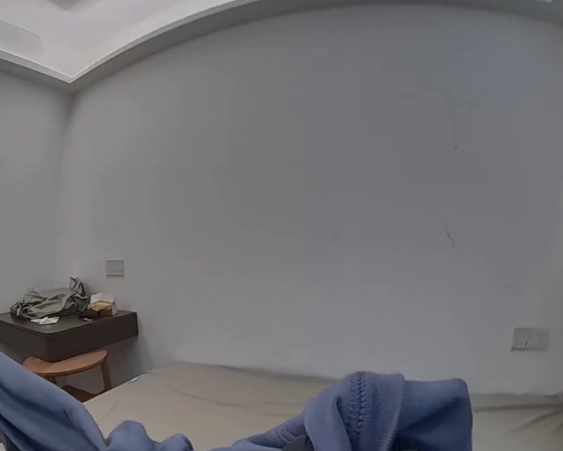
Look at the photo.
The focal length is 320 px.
Measured from the camera, the point at (x=553, y=146) is 1.0 meters away.
Measured from the camera, the point at (x=426, y=224) is 1.2 meters away.
Along the camera's viewing axis, the point at (x=258, y=315) is 1.4 meters out.
Of the point at (x=195, y=57) and the point at (x=441, y=339), the lower depth value goes to the point at (x=441, y=339).
In the real scene, the point at (x=553, y=146) and the point at (x=426, y=224) are separated by 0.7 meters, point to point.
The camera's distance to the point at (x=249, y=271) comes out to 1.5 meters.
The camera's distance to the point at (x=557, y=252) comes out to 1.0 meters.
